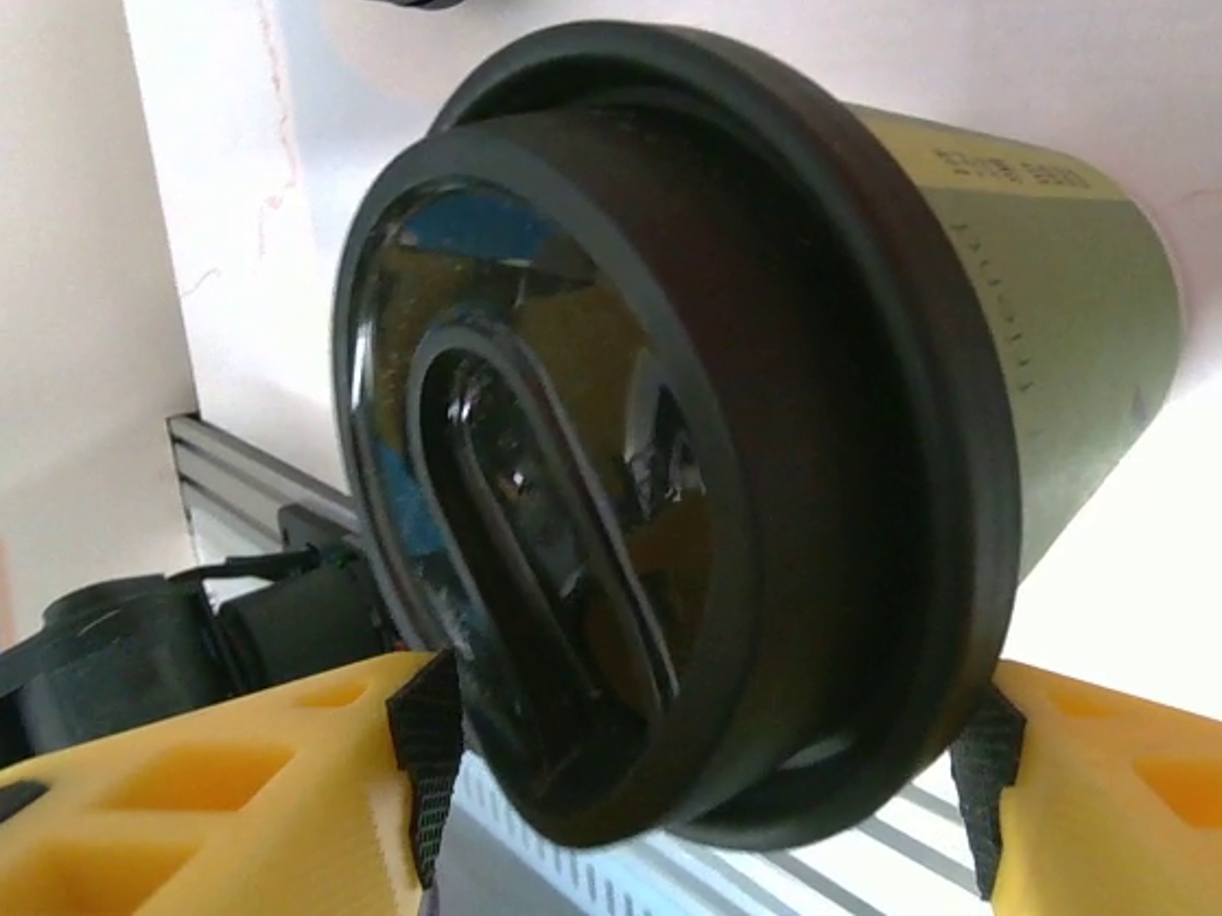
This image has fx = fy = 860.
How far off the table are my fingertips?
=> 10.6cm
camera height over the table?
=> 16.6cm
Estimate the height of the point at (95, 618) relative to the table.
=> 11.6cm
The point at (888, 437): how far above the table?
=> 11.0cm
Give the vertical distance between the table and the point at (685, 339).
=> 12.3cm
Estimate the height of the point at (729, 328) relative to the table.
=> 12.0cm
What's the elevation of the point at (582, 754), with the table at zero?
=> 11.8cm
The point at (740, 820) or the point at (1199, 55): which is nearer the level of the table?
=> the point at (1199, 55)
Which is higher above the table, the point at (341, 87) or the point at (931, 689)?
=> the point at (931, 689)
